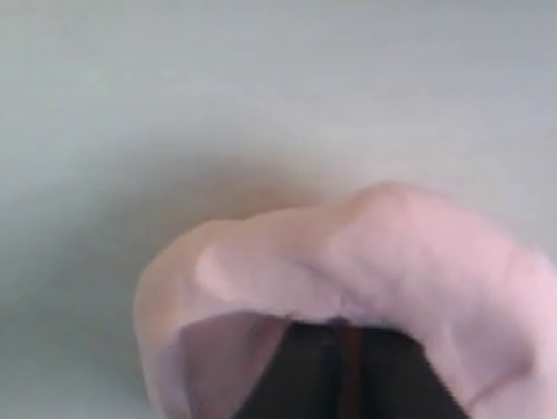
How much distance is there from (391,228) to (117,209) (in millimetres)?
50

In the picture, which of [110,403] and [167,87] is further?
[110,403]

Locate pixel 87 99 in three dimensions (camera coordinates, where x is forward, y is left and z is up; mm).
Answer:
(132, 28, 16)

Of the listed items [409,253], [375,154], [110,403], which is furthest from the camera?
[110,403]

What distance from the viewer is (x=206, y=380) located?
0.398 feet

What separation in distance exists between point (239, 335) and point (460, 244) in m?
0.03

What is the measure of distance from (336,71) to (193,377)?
0.05 m

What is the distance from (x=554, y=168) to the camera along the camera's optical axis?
0.406 ft

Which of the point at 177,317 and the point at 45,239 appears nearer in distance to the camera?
the point at 177,317

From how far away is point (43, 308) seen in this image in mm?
148

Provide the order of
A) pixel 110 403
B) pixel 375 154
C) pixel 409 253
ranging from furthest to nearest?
pixel 110 403 → pixel 375 154 → pixel 409 253

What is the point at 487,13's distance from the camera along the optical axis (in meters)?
0.12

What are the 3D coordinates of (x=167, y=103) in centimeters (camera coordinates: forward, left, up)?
(13.0, 1.6, 1.6)

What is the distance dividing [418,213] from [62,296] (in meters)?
0.07

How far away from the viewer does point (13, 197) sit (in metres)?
0.14

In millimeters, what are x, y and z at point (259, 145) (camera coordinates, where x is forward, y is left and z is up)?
(130, 3, 10)

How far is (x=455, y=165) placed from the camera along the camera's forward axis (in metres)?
0.13

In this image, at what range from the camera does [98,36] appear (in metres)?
0.13

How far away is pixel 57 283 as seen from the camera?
5.73 inches

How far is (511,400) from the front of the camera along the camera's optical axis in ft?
0.36

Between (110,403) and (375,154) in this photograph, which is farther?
(110,403)

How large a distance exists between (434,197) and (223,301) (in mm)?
31
